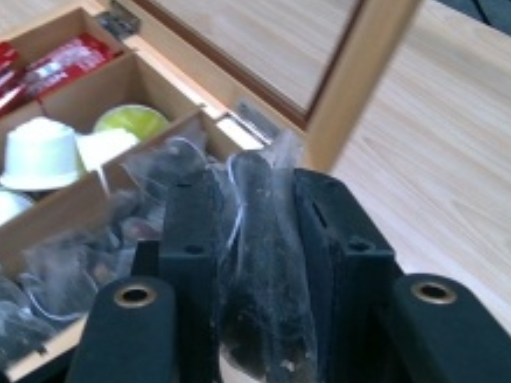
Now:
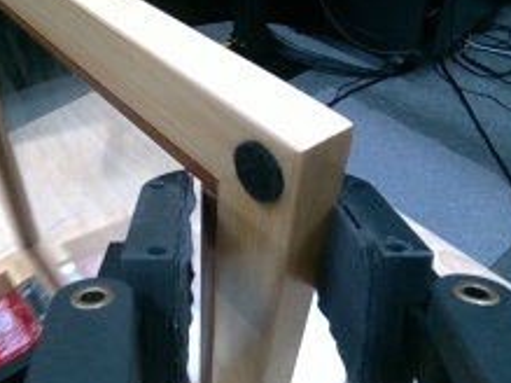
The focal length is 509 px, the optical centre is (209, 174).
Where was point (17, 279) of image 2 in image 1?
[92, 12]
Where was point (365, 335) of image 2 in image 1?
on the gripper
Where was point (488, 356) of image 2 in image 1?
on the gripper
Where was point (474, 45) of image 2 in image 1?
out of view
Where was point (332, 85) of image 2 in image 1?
out of view
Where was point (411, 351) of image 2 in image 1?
on the gripper
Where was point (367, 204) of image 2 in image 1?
on the gripper
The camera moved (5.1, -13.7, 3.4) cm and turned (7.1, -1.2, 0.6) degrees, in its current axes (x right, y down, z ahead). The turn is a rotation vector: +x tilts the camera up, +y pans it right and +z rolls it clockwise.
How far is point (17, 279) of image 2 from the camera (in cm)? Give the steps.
Same point in image 1: (92, 12)
Lens distortion: small
With the camera's turn undone = (92, 12) rotated by (-7.1, 1.2, -0.6) degrees = (105, 81)
Shift in y = 81 - 279 = -198 px
Pixels from centre = 81 - 174 = -93 px
Depth = (focal length · move down - pixels from centre · move ahead) / shift = (509 · (-13.7) - (-93) · 3.4) / (-198) = (-6973.3 - (-316.2)) / (-198) = -6657.1 / (-198) = 33.6 cm
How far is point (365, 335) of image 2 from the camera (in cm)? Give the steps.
Same point in image 1: it moves with the camera, so can't triangulate
Depth ≈ 7.4 cm
